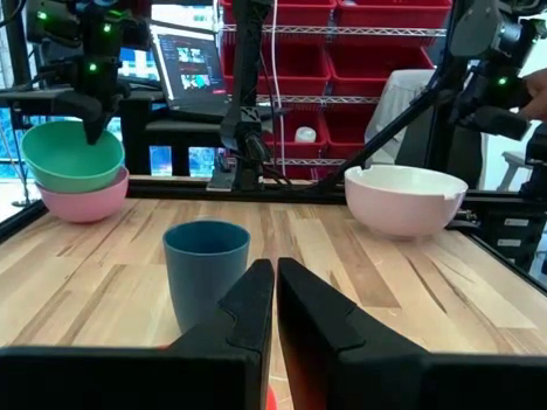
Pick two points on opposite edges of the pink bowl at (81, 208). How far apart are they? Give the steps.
Actual size ≈ 12.7 cm
Edges: (45, 206), (127, 190)
Size in the image = √((127 - 45)² + (206 - 190)²) = 84 px
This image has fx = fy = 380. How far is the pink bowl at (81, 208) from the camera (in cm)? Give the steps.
Distance = focal length · actual size / size in the image = 380 · 12.7 / 84 = 57.5 cm
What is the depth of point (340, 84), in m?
2.039
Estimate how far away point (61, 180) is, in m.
0.558
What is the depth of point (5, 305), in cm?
40.9
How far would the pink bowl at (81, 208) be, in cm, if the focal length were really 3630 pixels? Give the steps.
Distance = focal length · actual size / size in the image = 3630 · 12.7 / 84 = 548.8 cm
